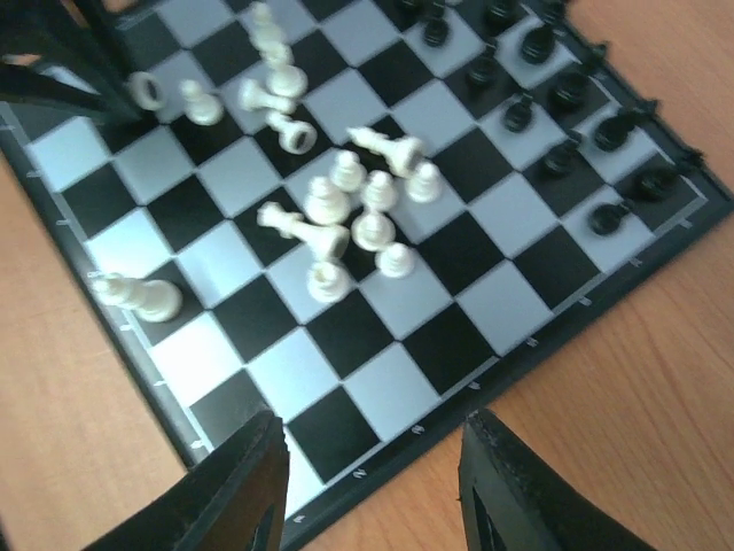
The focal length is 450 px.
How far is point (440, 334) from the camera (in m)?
0.20
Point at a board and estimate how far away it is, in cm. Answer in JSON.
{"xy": [371, 375], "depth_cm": 20.2}
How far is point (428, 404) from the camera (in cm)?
19.9
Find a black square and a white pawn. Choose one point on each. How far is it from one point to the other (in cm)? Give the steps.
Black square: pixel (333, 433), depth: about 19.8 cm
White pawn: pixel (327, 203), depth: about 20.7 cm
Difference across the image: about 10.2 cm
Depth difference = 20.7 - 19.8 = 0.9 cm
Distance = sqrt(difference across the image^2 + depth difference^2) = sqrt(10.2^2 + 0.9^2) = 10.2 cm
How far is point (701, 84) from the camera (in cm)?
24.4
